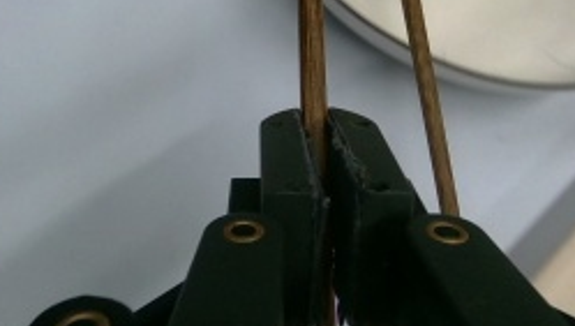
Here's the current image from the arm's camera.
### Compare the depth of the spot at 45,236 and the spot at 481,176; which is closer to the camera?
The spot at 45,236.

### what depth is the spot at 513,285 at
2.5 in.

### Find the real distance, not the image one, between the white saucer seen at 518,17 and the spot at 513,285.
7.1 in.

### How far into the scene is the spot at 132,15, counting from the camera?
7.5 in.

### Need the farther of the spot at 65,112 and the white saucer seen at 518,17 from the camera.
The white saucer seen at 518,17.

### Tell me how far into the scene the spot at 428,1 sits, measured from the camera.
8.2 in.

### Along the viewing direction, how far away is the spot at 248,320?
2.2 in.

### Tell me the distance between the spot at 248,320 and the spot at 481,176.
5.9 in.

